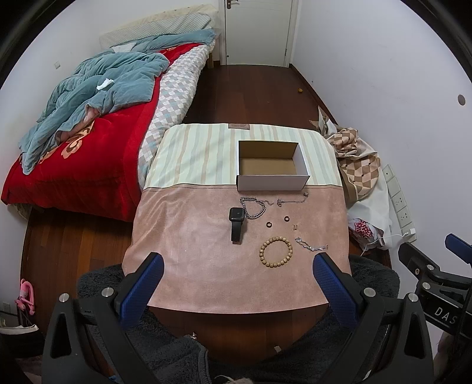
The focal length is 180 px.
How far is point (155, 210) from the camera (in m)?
0.45
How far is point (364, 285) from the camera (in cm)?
33.9
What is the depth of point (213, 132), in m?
0.59
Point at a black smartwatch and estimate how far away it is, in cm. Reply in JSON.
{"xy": [236, 214], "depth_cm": 40.4}
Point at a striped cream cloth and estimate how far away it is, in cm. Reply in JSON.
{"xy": [194, 154], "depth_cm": 54.3}
